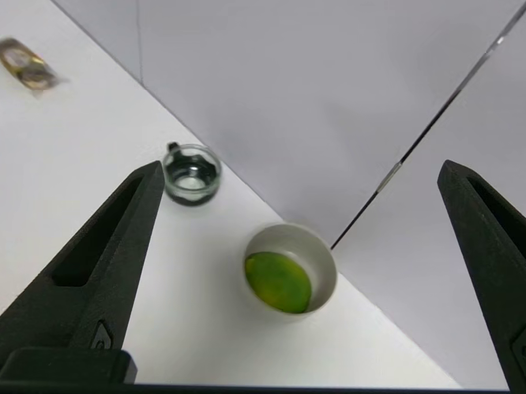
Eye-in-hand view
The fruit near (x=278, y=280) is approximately 9.2 centimetres in width.
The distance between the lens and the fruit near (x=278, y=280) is 48.8 centimetres.
